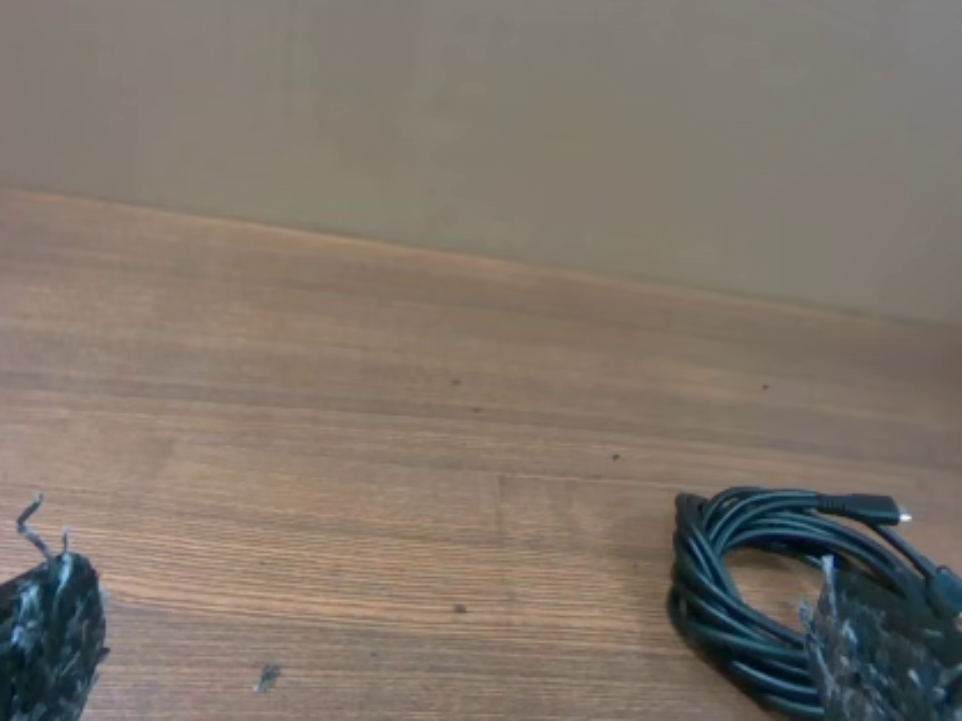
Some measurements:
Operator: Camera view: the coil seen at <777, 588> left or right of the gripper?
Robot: right
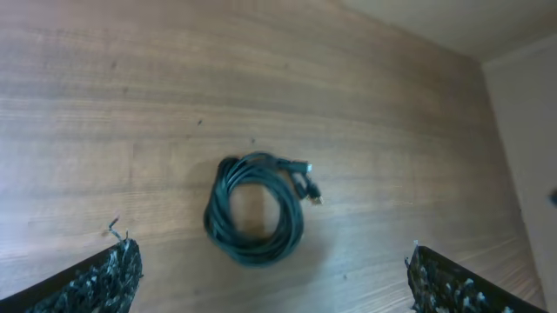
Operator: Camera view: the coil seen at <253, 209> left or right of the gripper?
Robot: left
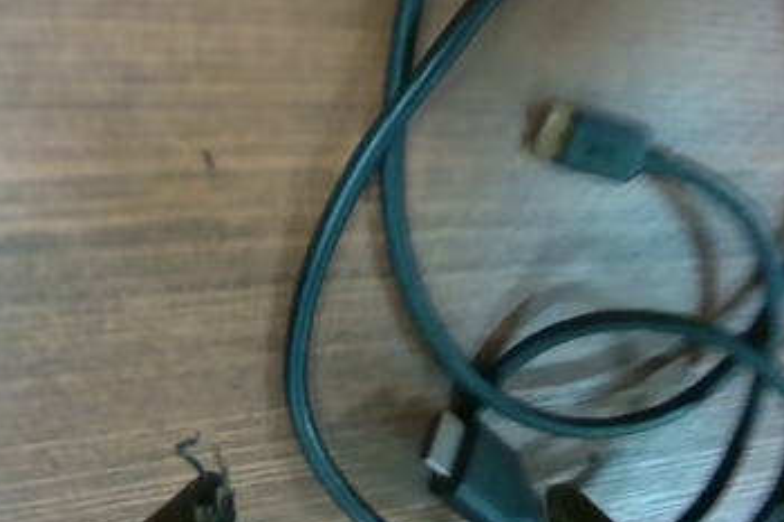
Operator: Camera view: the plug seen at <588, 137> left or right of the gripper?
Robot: right
